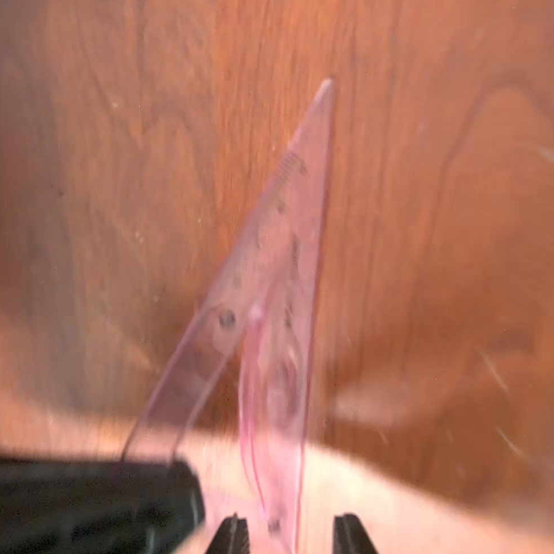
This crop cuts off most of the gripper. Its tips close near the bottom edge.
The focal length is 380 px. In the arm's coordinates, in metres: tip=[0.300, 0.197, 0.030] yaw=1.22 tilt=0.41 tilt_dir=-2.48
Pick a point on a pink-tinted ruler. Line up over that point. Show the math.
Pink-tinted ruler: pixel (256, 309)
Spot straight below the gripper: (324, 485)
Offset right in the picture ≈ -0.021 m
Offset up in the picture ≈ 0.050 m
Picture right, in the arm's axes = (cos(yaw), sin(yaw)) = (cos(1.22), sin(1.22)) = (0.344, 0.939)
Picture up, in the arm's axes = (-sin(yaw), cos(yaw)) = (-0.939, 0.344)
Move = offset right × picture right + offset up × picture up = -0.021 × (0.344, 0.939) + 0.050 × (-0.939, 0.344) = (-0.054, -0.003) m
Target = tip + move = (0.300, 0.197) + (-0.054, -0.003) = (0.246, 0.194) m
Length of the move = √((-0.054)² + (-0.003)²) = 0.054 m
Lined up already (within 0.02 m)? 0.054 ≥ 0.02, so no
